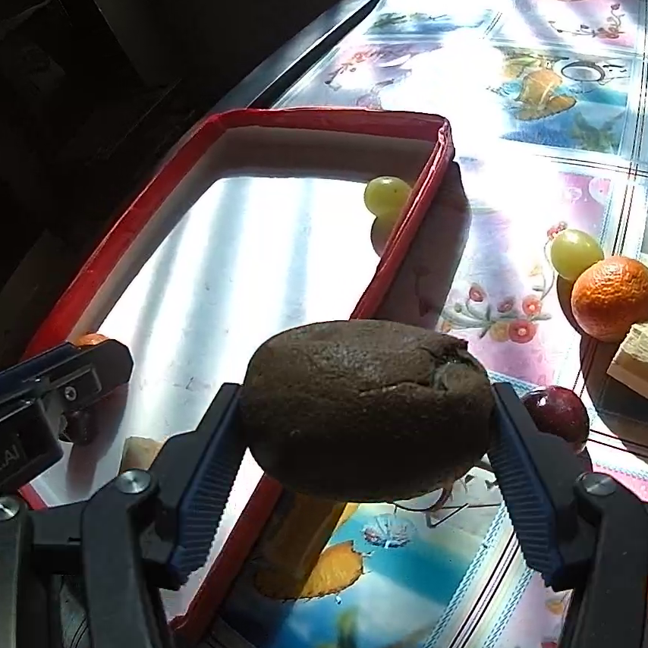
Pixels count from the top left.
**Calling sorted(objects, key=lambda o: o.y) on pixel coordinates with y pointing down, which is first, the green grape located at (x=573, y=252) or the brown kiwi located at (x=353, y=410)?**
The green grape

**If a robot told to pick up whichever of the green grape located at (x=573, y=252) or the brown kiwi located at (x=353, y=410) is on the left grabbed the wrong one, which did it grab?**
The green grape

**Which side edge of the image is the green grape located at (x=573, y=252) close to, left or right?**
Right

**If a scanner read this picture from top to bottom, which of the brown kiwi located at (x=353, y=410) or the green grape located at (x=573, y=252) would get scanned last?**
The brown kiwi

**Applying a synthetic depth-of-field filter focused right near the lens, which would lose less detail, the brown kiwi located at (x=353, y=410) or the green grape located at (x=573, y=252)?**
The brown kiwi

